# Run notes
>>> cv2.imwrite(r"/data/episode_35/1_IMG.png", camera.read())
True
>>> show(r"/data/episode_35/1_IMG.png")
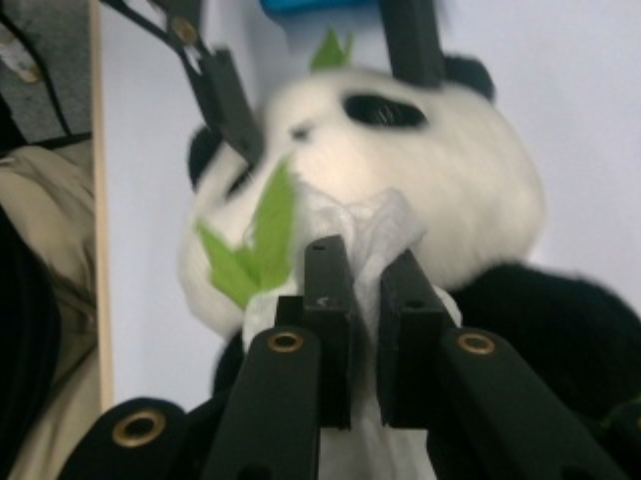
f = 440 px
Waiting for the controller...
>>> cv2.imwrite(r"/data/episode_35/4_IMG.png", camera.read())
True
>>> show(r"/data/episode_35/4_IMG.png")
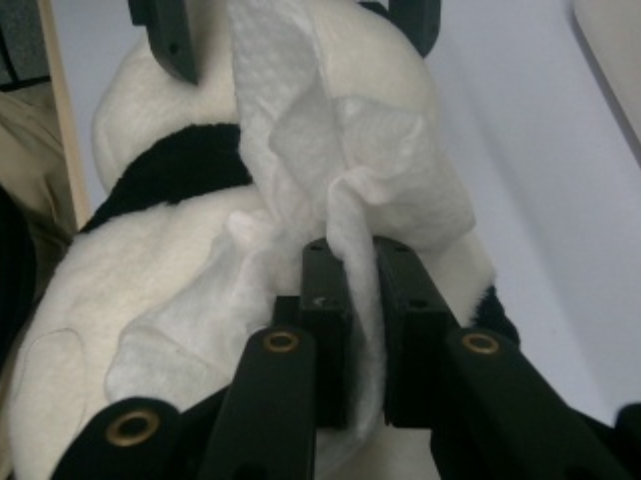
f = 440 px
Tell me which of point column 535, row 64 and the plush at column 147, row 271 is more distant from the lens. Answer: Probably point column 535, row 64.
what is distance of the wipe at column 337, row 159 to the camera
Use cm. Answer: Roughly 11.4 cm.
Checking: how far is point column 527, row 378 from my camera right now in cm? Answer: Roughly 6.2 cm from the viewpoint.
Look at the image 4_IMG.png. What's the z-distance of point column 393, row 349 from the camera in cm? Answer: It's about 8.2 cm away.
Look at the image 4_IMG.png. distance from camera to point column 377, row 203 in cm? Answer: Roughly 10.9 cm from the viewpoint.
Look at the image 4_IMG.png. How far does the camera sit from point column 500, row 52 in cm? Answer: Roughly 27.9 cm.
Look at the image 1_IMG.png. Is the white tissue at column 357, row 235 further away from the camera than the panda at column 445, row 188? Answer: no
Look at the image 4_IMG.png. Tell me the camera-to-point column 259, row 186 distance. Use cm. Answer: It's about 12.3 cm away.
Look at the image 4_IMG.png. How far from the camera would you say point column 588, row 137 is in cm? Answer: I'd estimate 26.3 cm.
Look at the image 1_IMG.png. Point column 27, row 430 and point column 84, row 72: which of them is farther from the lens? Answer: Farther: point column 84, row 72
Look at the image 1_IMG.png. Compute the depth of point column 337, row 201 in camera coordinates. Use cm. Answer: I'd estimate 11.0 cm.
